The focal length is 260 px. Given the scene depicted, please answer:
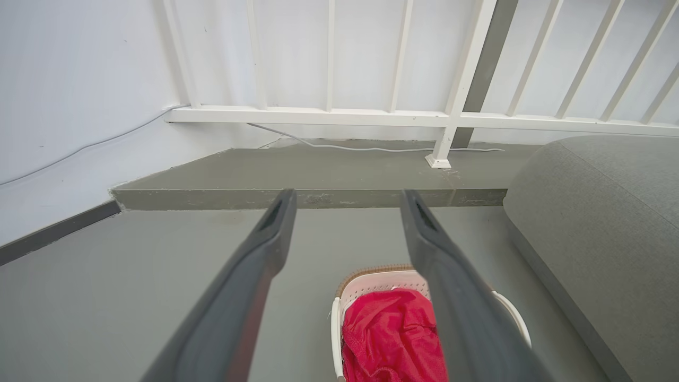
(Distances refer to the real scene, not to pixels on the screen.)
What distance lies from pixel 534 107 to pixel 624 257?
0.81 metres

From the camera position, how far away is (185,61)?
66.2cm

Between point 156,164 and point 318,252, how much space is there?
56.1cm

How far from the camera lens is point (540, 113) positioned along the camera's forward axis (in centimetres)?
102.4

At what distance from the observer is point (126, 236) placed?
0.68m

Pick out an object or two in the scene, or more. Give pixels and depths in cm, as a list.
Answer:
- white wall (63, 106): 55.6 cm
- laundry basket (371, 276): 47.7 cm

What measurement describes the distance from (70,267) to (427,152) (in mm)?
1114

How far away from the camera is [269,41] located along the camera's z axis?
859mm

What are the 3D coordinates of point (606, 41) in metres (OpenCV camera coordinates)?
(0.895, -0.472, 0.811)

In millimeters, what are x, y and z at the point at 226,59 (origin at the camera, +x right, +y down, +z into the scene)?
(-344, -376, 784)

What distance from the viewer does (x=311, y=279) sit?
0.61m

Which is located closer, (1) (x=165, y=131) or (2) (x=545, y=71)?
(1) (x=165, y=131)

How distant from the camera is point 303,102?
98.4cm

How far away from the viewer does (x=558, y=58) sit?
35.53 inches

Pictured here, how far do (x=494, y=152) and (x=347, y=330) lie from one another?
36.19 inches

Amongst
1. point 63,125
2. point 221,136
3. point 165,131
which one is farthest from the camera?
point 221,136

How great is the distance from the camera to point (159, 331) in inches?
19.58

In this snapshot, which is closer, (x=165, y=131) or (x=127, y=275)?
(x=127, y=275)
